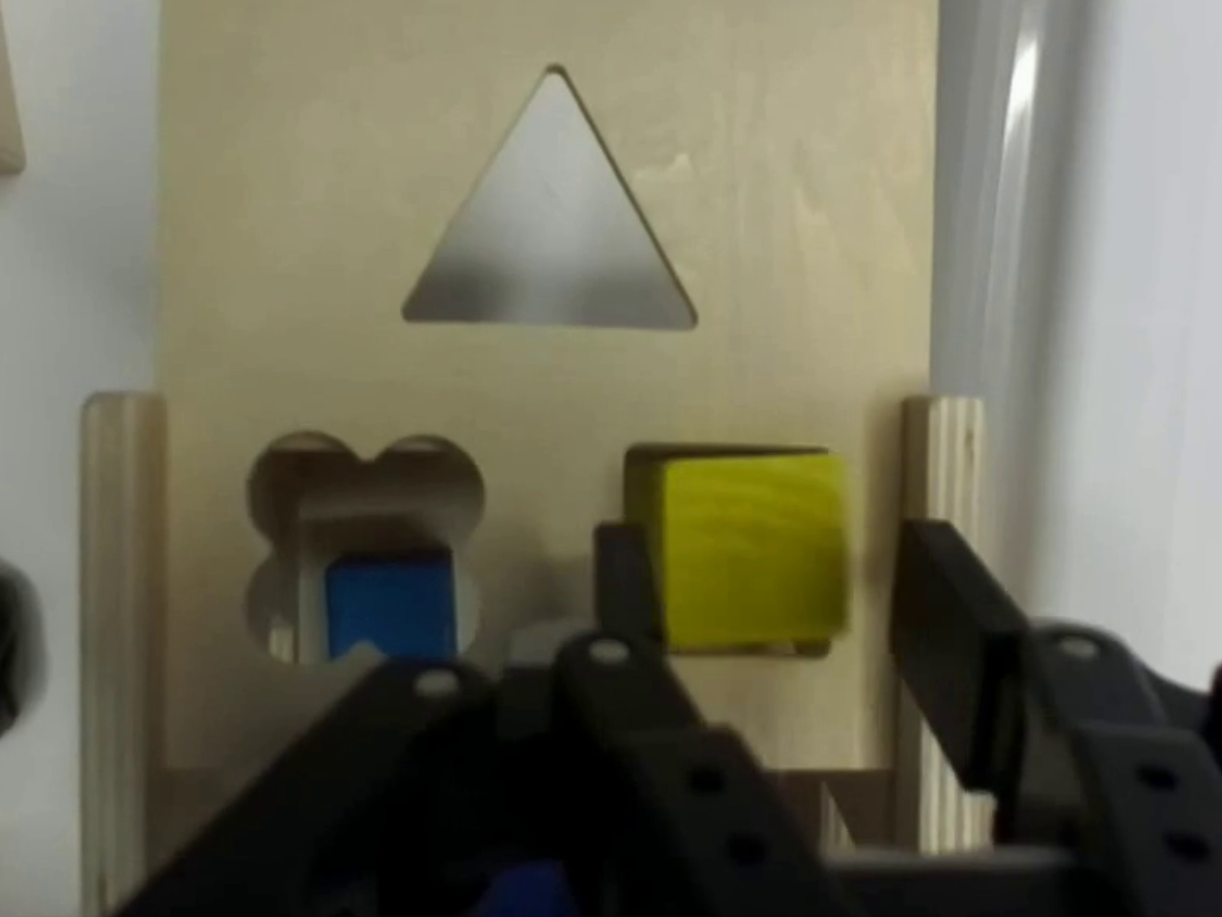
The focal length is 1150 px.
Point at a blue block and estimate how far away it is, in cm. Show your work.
Pixel: (386, 588)
Opposite edges: (327, 610), (454, 603)
Size in pixels = sqrt((454 - 327)**2 + (610 - 603)**2) = 127 px
Actual size ~ 3.0 cm
Distance from the camera = focal length * actual size / size in pixels = 1150 * 3.0 / 127 = 27.2 cm
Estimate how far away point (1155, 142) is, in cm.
20.6
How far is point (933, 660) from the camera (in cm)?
15.2
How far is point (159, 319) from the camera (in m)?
0.182
